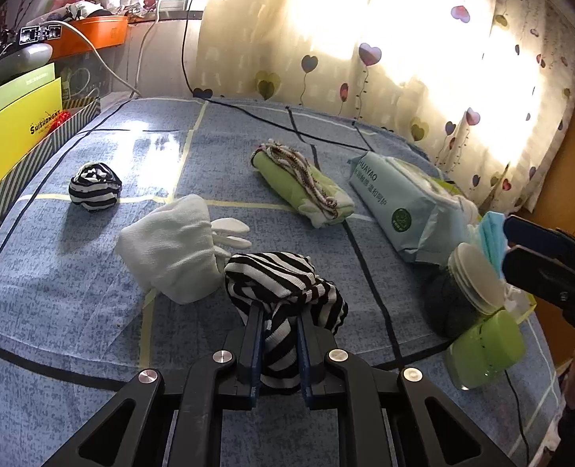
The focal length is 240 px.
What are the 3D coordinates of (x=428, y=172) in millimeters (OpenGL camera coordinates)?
(308, 136, -457)

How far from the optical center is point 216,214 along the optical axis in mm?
200

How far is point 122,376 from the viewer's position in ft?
0.30

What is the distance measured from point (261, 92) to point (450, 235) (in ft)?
1.58

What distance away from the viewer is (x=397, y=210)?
8.99 inches

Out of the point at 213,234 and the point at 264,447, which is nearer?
the point at 264,447

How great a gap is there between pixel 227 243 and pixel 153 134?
0.23m

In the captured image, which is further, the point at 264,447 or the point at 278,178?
the point at 278,178

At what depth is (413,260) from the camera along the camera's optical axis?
21.0 cm

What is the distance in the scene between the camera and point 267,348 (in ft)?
0.32

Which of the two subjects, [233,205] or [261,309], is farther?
[233,205]

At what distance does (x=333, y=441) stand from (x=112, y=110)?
0.53 m

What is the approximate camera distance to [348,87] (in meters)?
0.52

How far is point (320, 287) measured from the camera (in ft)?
0.39

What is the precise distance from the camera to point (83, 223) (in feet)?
0.49

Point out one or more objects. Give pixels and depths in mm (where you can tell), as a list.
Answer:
- black-and-white striped cloth (278, 283): 110 mm
- yellow box (5, 128)
- rolled green towel (302, 185): 221 mm
- small striped ball (94, 185): 147 mm

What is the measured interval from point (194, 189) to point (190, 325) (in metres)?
0.13

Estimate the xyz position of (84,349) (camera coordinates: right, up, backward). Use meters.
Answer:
(-0.116, -0.065, -0.091)
